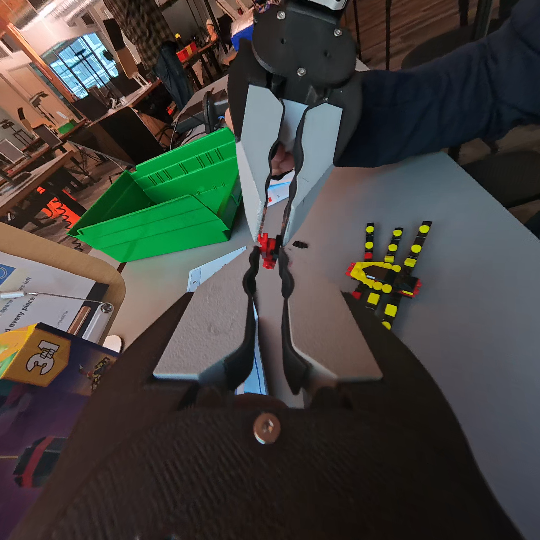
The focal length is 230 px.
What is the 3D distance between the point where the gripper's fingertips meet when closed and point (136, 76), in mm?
3811

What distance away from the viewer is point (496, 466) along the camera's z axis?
136 millimetres

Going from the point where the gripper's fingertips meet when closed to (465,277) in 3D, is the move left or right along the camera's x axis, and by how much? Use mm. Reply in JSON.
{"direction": "right", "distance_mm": 178}

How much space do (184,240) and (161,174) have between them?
22.9cm

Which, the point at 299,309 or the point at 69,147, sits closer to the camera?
the point at 299,309

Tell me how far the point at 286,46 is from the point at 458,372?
260mm

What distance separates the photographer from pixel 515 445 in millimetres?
138

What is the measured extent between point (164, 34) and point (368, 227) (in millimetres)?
2340

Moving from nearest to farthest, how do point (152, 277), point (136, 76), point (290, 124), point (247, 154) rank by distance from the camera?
point (247, 154)
point (290, 124)
point (152, 277)
point (136, 76)

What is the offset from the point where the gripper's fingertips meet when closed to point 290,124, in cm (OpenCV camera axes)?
(1.6, -9.7, 2.3)

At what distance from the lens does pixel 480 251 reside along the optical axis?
21.5cm

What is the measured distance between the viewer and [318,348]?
7.2 cm

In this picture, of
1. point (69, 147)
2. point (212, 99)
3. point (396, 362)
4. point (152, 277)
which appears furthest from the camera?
point (69, 147)

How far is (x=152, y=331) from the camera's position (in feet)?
0.252

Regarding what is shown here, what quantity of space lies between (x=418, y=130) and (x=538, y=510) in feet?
1.102

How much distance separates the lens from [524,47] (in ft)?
0.735

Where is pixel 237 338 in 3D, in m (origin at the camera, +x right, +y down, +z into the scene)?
(-0.011, 0.023, 0.075)

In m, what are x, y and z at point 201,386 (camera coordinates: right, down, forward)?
(-0.019, 0.032, 0.063)

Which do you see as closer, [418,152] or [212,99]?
[418,152]

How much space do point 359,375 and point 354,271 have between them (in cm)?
17.8

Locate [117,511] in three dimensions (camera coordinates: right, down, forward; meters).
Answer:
(-0.026, 0.042, 0.039)

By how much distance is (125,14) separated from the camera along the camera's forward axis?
1.538 m

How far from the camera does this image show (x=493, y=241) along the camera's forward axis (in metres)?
0.216

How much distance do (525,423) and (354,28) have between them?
187.40 inches

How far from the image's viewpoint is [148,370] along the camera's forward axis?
65 mm

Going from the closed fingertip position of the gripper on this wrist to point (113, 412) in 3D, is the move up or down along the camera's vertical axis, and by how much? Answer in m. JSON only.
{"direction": "down", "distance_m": 0.050}
